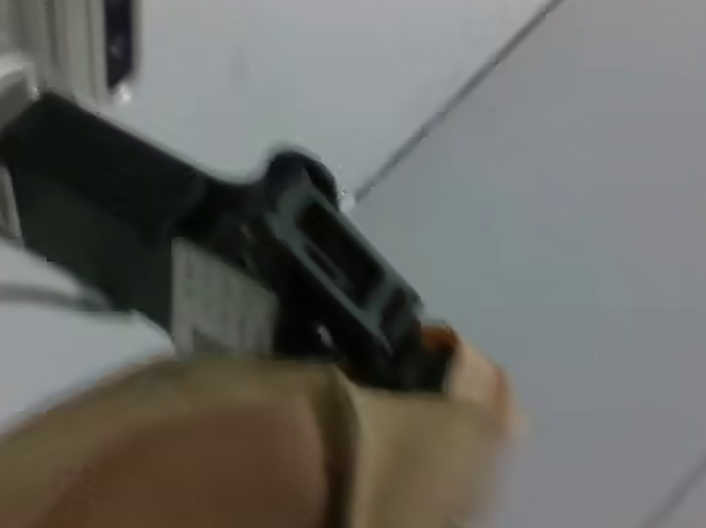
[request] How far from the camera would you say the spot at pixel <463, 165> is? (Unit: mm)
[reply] 779 millimeters
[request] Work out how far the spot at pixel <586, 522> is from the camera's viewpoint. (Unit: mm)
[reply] 543 millimeters
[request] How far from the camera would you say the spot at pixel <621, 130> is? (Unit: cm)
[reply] 72.7 centimeters
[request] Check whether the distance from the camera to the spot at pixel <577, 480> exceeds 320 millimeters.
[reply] Yes
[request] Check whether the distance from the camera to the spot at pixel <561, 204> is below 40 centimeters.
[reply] No
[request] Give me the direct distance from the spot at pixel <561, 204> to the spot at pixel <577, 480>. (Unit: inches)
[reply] 8.8 inches
